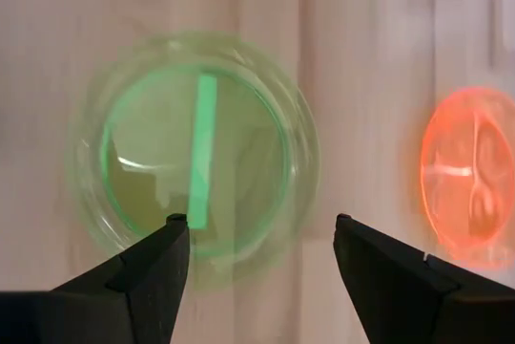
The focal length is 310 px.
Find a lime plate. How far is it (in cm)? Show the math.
Position in the image: (194, 152)
Edges: (79, 117), (316, 189)
Span in the image = √((316 - 79)² + (189 - 117)²) = 248 px
True span ≈ 16.3 cm
Distance from the camera = focal length × true span / span in the image = 310 × 16.3 / 248 = 20.4 cm
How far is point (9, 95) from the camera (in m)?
0.167
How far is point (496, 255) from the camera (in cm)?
29.1
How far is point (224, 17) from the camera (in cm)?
21.3
